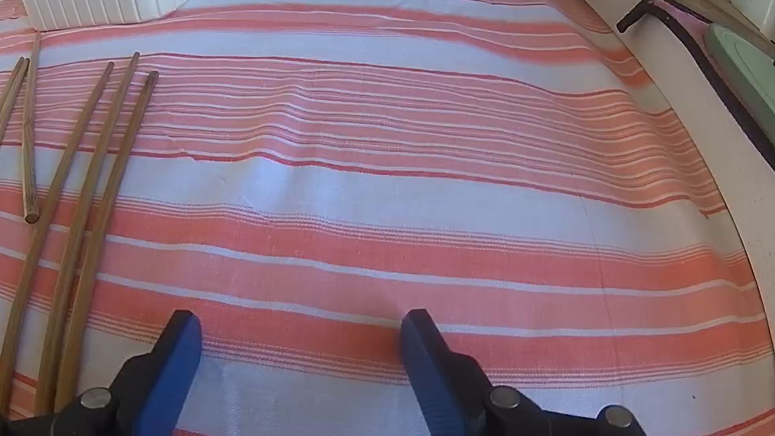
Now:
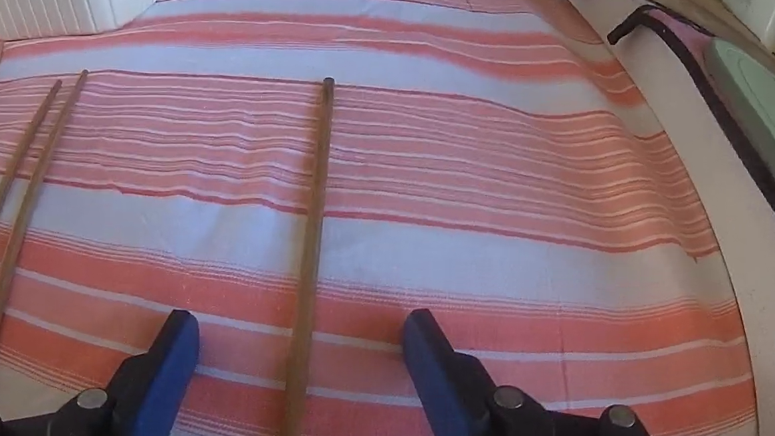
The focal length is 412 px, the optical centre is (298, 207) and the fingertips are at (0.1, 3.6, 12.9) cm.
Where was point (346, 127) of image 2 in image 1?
[397, 101]
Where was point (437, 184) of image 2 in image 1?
[482, 149]
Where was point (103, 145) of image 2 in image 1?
[168, 119]
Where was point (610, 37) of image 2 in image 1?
[619, 26]
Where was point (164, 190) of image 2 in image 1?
[237, 155]
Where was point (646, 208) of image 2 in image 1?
[661, 170]
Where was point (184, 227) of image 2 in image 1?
[263, 186]
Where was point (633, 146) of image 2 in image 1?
[645, 119]
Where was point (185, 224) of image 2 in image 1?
[263, 183]
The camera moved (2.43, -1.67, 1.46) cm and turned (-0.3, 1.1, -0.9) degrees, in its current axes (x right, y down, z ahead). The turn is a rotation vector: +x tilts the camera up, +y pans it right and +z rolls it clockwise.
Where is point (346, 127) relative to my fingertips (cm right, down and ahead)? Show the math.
Match in image 1: (397, 101)
Lens distortion: too large to triangulate
Depth by eye ≈ 17.8 cm
Right of the camera = (x - centre x) · depth / focal length = (346 - 298) · 17.8 / 412 = 2.1 cm
Down from the camera = (y - centre y) · depth / focal length = (127 - 207) · 17.8 / 412 = -3.5 cm
From the fingertips = (right, down, depth) - fingertips = (2.1, -3.5, 17.8) - (0.1, 3.6, 12.9) = (2.0, -7.1, 4.9) cm
If I closed now, would that point be between the fingertips? no
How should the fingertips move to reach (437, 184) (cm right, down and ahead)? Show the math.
Match in image 1: (482, 149)
Lens distortion: too large to triangulate
Depth by eye ≈ 15.6 cm
Right of the camera ≈ 5.5 cm
Down from the camera ≈ -0.9 cm
From the fingertips = (right, down, depth) - fingertips = (5.5, -0.9, 15.6) - (0.1, 3.6, 12.9) = (5.4, -4.5, 2.7) cm
If I closed now, would that point be between the fingertips? no
